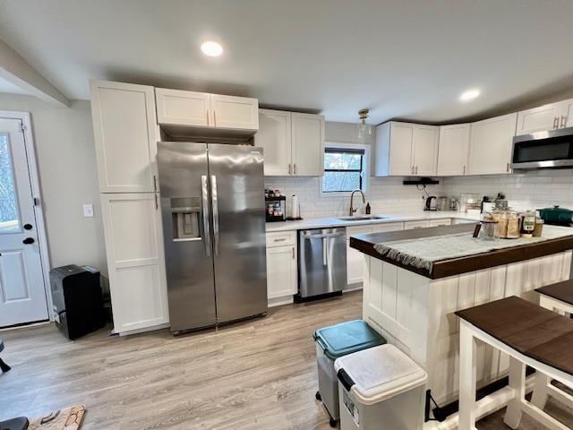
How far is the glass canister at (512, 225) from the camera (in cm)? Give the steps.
Edges: (514, 211), (512, 238)
Real size ≈ 17.4 cm
Apparent size = √((514 − 512)² + (238 − 211)²) = 27 px
Focal length ≈ 240 px
Distance = focal length × real size / apparent size = 240 × 17.4 / 27 = 154.7 cm
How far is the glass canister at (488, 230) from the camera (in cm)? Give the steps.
Edges: (487, 220), (487, 240)
Real size ≈ 12.7 cm
Apparent size = 240 − 220 = 20 px
Distance = focal length × real size / apparent size = 240 × 12.7 / 20 = 152.4 cm
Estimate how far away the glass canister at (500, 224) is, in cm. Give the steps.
Edges: (500, 210), (500, 238)
Real size ≈ 17.5 cm
Apparent size = 238 − 210 = 28 px
Distance = focal length × real size / apparent size = 240 × 17.5 / 28 = 150.0 cm
